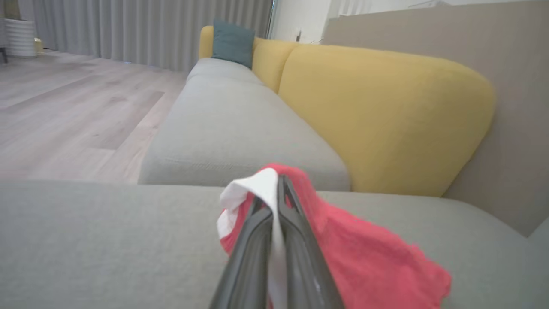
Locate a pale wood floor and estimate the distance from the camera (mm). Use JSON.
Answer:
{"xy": [64, 107], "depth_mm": 1273}

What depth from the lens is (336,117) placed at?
30.81 inches

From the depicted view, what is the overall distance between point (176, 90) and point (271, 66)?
112.3cm

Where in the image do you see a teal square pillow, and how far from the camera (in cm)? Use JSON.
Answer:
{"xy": [231, 43], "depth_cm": 229.4}

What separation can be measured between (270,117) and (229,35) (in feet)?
6.655

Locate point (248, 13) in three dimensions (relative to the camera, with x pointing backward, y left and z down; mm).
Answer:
(-2999, 377, -2200)

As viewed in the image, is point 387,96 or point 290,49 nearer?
point 387,96

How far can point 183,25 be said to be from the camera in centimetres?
285.6

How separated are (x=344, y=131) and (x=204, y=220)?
23.53 inches

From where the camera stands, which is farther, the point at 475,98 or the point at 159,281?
the point at 475,98

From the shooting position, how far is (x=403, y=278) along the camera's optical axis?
0.177 m

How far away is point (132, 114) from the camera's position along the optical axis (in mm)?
1402

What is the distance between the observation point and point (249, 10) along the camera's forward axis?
2.992 m

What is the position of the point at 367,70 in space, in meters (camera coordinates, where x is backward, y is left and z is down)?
(-0.673, -0.303, -0.305)

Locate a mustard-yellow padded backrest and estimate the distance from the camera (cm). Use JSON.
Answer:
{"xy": [385, 115], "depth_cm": 57.2}

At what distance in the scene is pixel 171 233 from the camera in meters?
0.239

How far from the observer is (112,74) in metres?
2.188

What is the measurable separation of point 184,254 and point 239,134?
1.290 feet

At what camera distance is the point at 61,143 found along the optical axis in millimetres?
948

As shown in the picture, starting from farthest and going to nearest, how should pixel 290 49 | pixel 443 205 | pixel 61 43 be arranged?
pixel 61 43
pixel 290 49
pixel 443 205
